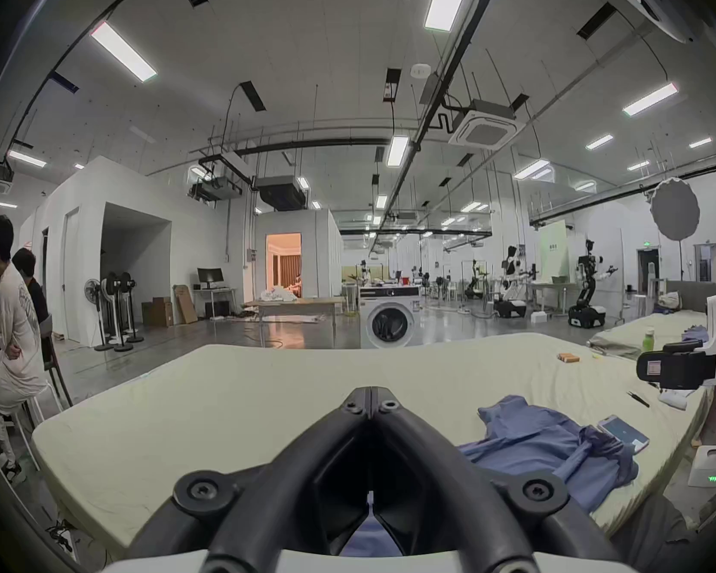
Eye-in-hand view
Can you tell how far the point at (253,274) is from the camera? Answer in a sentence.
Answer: The camera is 7.09 m from the point at (253,274).
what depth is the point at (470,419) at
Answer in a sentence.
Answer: Its depth is about 0.52 m.
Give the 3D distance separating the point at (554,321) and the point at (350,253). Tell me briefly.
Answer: 6.71 m or so.
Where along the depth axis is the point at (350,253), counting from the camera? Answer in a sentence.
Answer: That's 8.67 m.
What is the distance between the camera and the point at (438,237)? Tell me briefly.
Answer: 8.79 m, roughly.
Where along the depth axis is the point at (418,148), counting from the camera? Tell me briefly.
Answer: 4.51 m or so.
